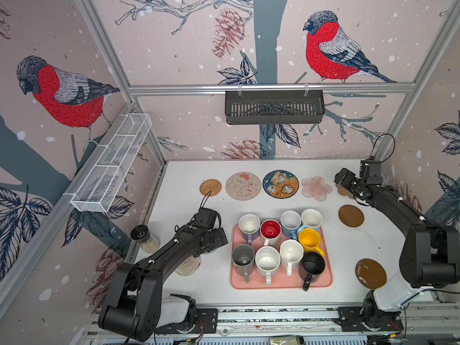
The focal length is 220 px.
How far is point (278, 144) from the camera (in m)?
1.216
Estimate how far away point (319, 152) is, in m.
1.259
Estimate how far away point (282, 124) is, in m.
1.131
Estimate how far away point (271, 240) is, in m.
0.861
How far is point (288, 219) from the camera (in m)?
0.917
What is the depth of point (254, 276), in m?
0.835
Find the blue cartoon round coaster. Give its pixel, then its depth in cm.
(282, 183), 112.6 cm
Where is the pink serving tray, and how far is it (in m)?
(305, 261), 0.860 m
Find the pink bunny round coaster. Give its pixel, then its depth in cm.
(243, 186), 111.7 cm
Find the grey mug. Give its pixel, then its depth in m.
(243, 255), 0.870 m
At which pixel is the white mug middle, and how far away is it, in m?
(291, 253), 0.886 m
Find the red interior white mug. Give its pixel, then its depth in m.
(270, 229), 0.936 m
